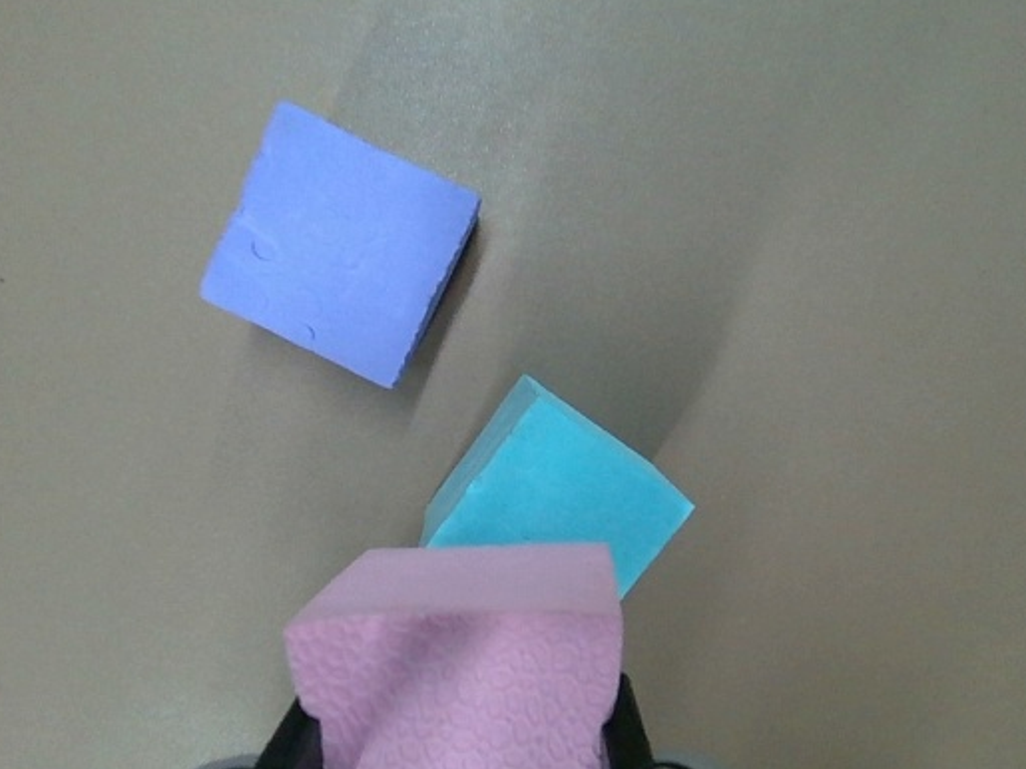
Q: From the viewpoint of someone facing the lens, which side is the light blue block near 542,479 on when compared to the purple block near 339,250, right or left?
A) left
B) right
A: A) left
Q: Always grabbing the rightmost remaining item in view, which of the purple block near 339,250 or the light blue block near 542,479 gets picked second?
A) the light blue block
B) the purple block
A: B) the purple block
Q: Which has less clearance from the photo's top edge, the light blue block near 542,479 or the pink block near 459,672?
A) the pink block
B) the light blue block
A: B) the light blue block
